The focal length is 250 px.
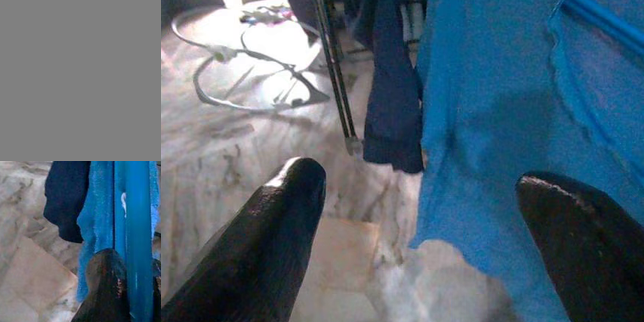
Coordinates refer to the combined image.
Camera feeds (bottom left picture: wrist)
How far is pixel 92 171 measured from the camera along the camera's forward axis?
162mm

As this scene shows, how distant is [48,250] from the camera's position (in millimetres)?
1069

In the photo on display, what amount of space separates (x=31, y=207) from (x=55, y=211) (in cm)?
87.7

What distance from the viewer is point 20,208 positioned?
125.8cm

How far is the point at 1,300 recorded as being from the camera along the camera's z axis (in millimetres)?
900

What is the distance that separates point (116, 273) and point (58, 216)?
1.175ft

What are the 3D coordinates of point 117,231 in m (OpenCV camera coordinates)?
(0.017, -0.005, 0.112)

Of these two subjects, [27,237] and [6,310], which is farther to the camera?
[27,237]

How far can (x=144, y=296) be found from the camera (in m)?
0.061

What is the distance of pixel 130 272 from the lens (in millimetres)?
65

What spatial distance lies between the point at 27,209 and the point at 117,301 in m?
1.231

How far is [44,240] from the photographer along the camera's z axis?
110.9cm

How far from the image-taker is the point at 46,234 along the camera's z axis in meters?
1.135

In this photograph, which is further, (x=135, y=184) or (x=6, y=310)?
(x=6, y=310)

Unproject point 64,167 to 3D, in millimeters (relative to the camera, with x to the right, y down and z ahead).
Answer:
(-22, -107, 375)

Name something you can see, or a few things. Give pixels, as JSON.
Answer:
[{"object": "blue plastic hanger", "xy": [136, 211]}]

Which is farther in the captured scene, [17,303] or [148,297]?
[17,303]

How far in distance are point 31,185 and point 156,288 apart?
1.401 m
